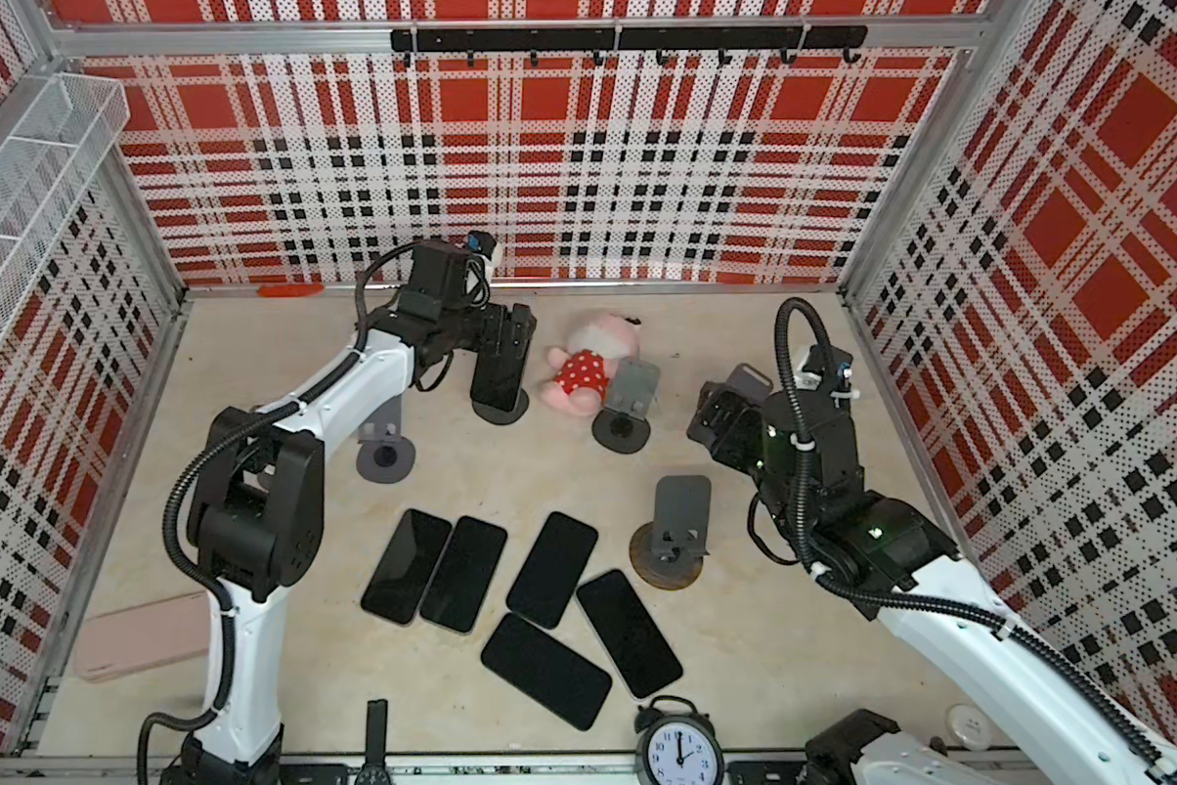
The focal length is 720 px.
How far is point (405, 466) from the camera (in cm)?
101.8
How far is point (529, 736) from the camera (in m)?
0.798
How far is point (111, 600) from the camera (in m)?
0.890
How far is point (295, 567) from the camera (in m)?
0.571
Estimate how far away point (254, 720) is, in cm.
63.5
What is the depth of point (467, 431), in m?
1.045
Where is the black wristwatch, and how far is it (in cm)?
(372, 783), 75.7 cm
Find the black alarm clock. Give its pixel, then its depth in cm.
(679, 752), 75.5 cm
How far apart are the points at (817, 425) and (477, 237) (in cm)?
45.8
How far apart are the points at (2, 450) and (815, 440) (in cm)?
87.1
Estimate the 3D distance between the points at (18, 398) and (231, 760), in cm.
51.5
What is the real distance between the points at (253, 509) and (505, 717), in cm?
42.5
